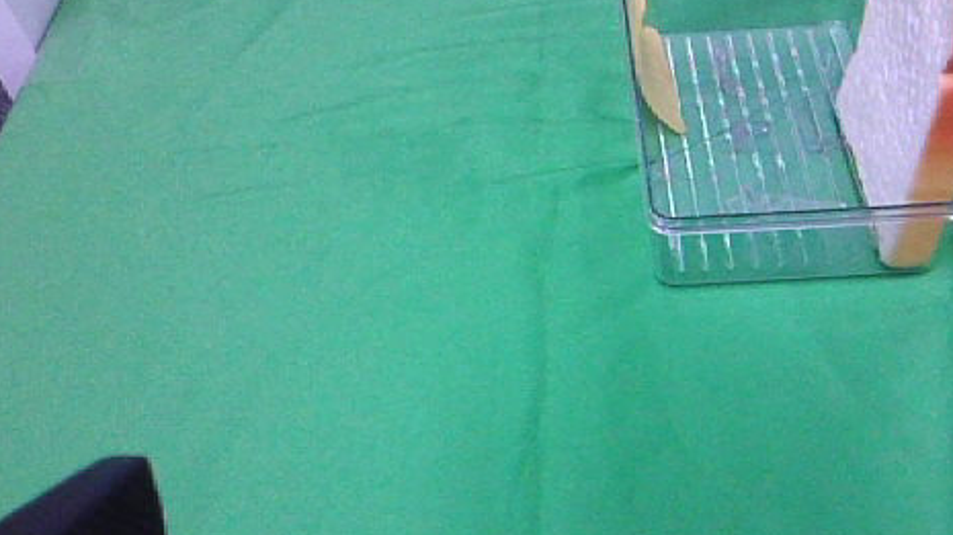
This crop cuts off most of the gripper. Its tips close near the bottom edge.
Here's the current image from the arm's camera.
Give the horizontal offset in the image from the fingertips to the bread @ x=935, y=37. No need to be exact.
My estimate is 14cm right.
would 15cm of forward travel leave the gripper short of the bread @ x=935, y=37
yes
